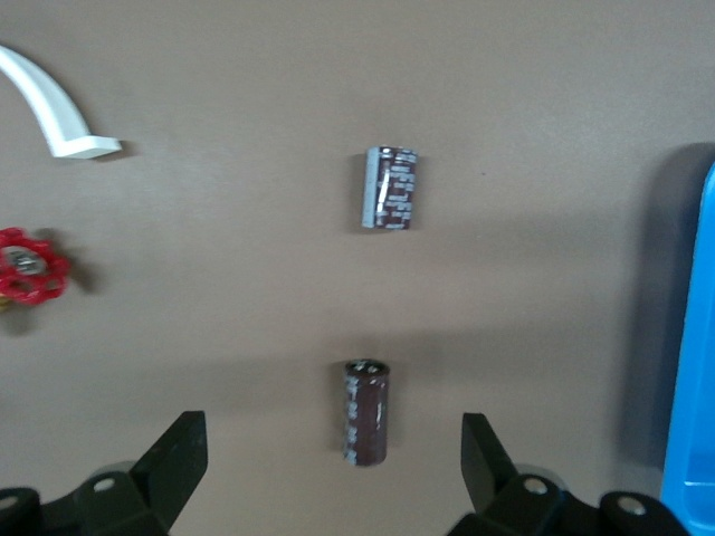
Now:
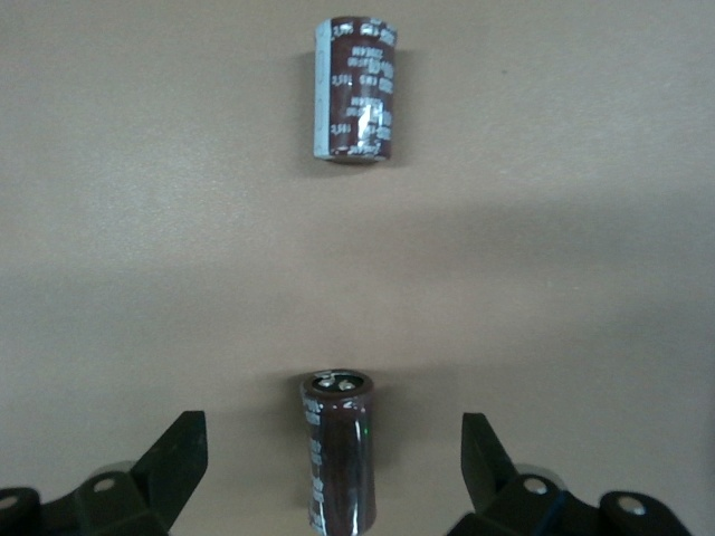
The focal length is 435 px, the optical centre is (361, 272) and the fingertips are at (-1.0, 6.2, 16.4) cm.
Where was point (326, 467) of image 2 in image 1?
[358, 420]
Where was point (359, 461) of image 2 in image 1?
[379, 418]
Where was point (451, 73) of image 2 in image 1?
[450, 173]
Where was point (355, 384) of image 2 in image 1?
[379, 368]
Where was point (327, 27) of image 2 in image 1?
[376, 151]
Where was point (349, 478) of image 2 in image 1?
[372, 428]
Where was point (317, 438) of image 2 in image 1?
[353, 401]
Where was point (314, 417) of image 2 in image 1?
[352, 388]
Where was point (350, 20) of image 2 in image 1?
[390, 149]
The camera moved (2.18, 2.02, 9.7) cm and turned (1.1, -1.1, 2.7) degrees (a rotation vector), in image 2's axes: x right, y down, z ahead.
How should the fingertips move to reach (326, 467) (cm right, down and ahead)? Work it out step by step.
In image 1: (358, 420)
Lens distortion: small
Without the rotation = (358, 420) rotated by (-1.1, 1.1, -2.7) degrees = (374, 429)
Parallax in x = 374 - 326 = 48 px
Pixels from centre = 374 - 361 = 13 px
Depth = (focal length * move right - pixels from centre * move ahead) / parallax = (435 * 2.18 - 13 * 9.7) / 48 = (948.3 - 126.1) / 48 = 822.2 / 48 = 17.1 cm
Right of the camera = (x - centre x) * depth / focal length = (326 - 361) * 17.1 / 435 = -1.4 cm
Down from the camera = (y - centre y) * depth / focal length = (467 - 272) * 17.1 / 435 = 7.7 cm
Offset = (right, down, depth) - fingertips = (-1.4, 7.7, 17.1) - (-1.0, 6.2, 16.4) = (-0.4, 1.5, 0.7) cm
If I closed now, would that point be between the fingertips? maybe
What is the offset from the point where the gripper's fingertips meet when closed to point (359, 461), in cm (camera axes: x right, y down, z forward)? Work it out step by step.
In image 1: (379, 418)
Lens distortion: small
Without the rotation = (379, 418) rotated by (-1.1, 1.1, -2.7) degrees = (395, 426)
Parallax in x = 395 - 359 = 36 px
Pixels from centre = 395 - 361 = 34 px
Depth = (focal length * move right - pixels from centre * move ahead) / parallax = (435 * 2.18 - 34 * 9.7) / 36 = (948.3 - 329.8) / 36 = 618.5 / 36 = 17.2 cm
Right of the camera = (x - centre x) * depth / focal length = (359 - 361) * 17.2 / 435 = -0.1 cm
Down from the camera = (y - centre y) * depth / focal length = (461 - 272) * 17.2 / 435 = 7.5 cm
Offset = (right, down, depth) - fingertips = (-0.1, 7.5, 17.2) - (-1.0, 6.2, 16.4) = (0.9, 1.3, 0.8) cm
If I closed now, would that point be between the fingertips? maybe
